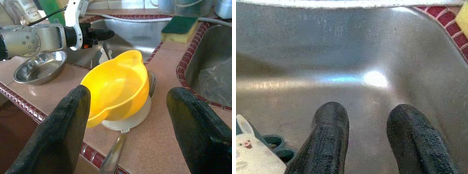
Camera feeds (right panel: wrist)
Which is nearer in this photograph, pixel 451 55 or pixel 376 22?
pixel 451 55

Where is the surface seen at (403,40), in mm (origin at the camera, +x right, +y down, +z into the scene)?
(67, -61, 299)

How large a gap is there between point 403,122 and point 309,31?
9.40 inches

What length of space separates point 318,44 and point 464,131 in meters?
0.213

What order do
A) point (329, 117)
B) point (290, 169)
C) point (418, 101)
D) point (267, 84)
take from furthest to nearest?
point (267, 84) > point (418, 101) > point (329, 117) > point (290, 169)

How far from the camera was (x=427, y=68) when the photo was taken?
0.281 meters

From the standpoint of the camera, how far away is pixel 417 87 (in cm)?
30.4

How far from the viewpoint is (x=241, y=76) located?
13.02 inches

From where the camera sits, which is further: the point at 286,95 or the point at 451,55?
the point at 286,95

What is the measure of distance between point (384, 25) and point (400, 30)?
2.2cm

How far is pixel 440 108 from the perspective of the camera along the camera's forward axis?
257mm

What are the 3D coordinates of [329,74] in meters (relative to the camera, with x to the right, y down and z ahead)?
(-0.037, -0.020, 0.357)

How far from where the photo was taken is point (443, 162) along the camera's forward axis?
0.061 meters

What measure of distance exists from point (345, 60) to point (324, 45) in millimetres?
41

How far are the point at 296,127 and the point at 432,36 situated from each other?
0.718 feet

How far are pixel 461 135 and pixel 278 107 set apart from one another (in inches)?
9.89

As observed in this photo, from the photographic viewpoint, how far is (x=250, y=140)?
23.0 cm

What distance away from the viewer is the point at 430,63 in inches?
10.83

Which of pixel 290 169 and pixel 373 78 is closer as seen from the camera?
pixel 290 169

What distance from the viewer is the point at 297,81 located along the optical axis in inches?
13.91

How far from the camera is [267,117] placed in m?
0.324

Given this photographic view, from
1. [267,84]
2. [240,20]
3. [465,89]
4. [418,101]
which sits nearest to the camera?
[465,89]

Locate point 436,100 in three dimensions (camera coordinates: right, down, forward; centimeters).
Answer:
(10.0, 1.6, 26.6)
